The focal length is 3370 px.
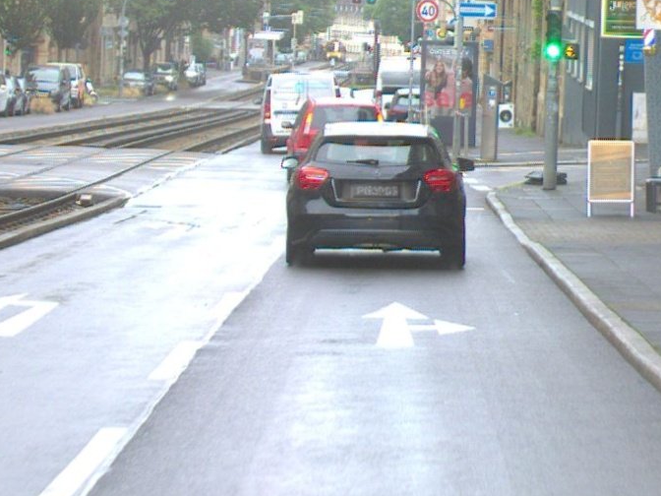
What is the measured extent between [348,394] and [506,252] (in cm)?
1504

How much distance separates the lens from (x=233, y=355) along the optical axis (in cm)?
2046

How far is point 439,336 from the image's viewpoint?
22.2 meters

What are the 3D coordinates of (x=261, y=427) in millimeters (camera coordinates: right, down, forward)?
(-322, 830, 15728)

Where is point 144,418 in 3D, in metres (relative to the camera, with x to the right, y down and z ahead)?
(-0.89, 0.81, 16.18)

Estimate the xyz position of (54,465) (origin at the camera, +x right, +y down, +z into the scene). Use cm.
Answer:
(-114, 89, 1406)

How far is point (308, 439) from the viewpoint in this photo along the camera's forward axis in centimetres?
1514

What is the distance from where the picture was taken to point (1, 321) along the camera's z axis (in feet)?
74.0

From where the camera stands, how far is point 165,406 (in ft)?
54.4

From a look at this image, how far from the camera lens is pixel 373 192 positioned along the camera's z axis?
32245mm

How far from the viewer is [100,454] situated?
14382mm

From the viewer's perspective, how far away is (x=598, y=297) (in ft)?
86.8

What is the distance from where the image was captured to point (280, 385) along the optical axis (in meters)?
18.0
